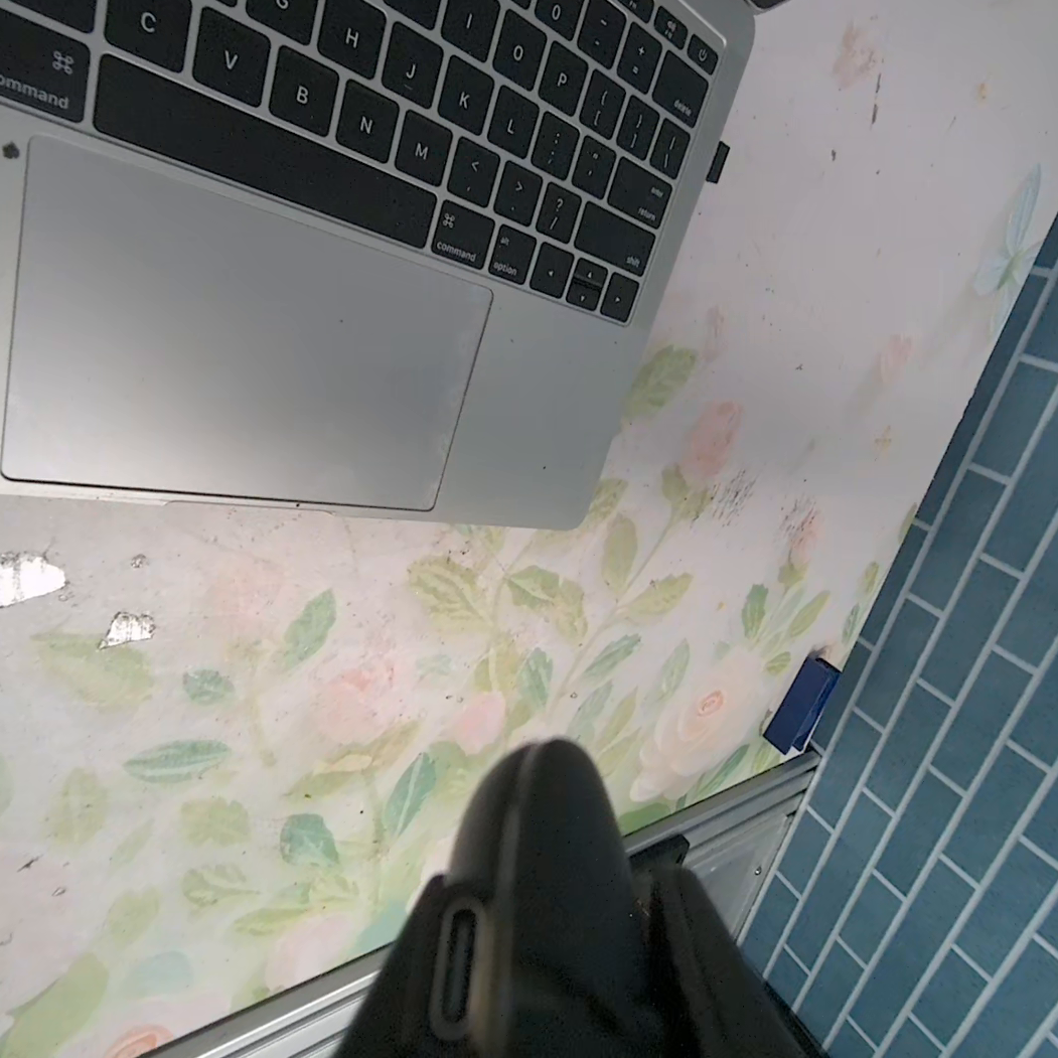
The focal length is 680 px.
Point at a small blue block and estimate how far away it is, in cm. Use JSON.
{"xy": [803, 708], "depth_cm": 59.5}
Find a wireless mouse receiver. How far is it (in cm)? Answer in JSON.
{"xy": [719, 159], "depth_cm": 28.9}
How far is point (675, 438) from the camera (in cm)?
36.1
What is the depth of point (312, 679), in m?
0.289
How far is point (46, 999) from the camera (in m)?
0.280
